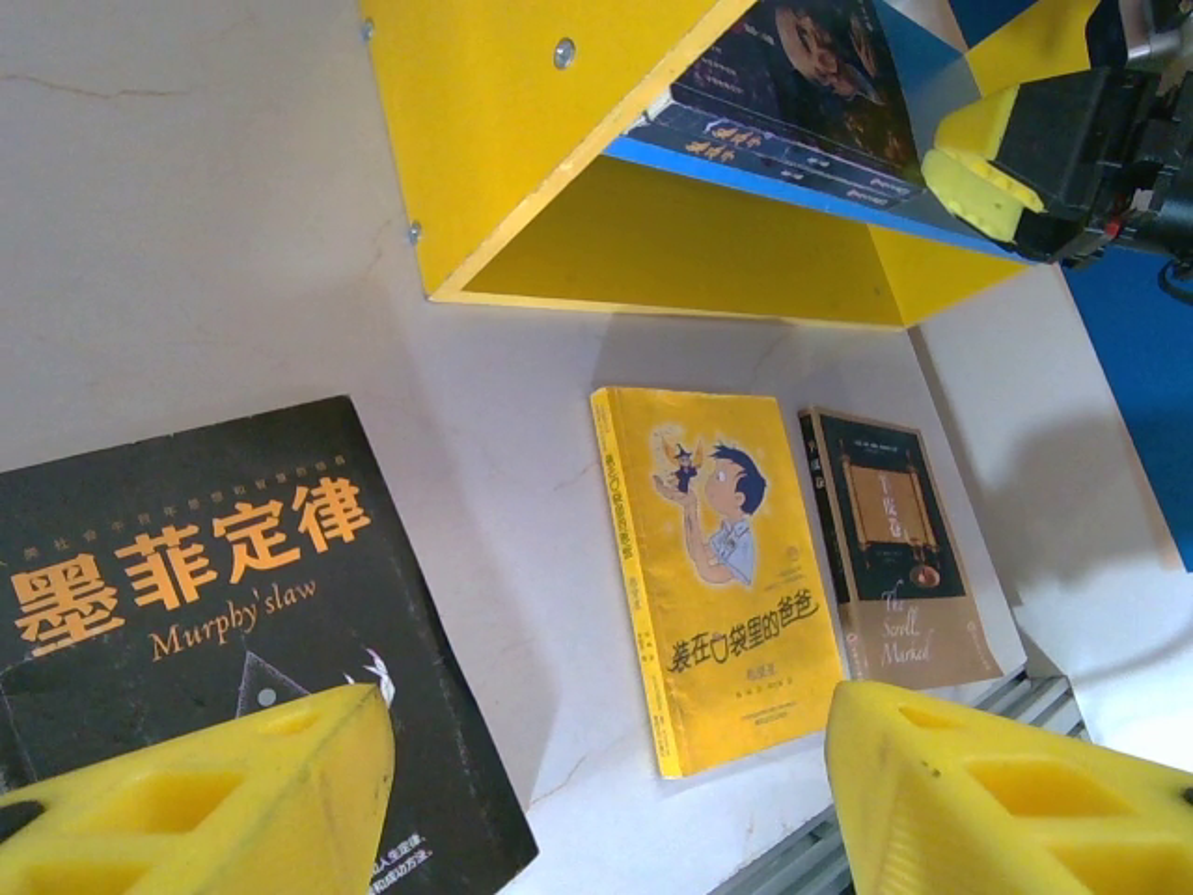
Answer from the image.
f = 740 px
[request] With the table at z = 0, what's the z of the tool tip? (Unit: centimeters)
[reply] 22.8 centimeters
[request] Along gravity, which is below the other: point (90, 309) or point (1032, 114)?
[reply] Point (90, 309)
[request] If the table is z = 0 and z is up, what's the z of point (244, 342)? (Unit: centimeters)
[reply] 0.0 centimeters
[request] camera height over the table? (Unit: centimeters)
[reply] 30.7 centimeters
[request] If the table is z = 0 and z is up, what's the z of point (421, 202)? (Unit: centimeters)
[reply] 1.6 centimeters
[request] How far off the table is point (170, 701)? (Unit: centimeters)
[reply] 1.8 centimeters
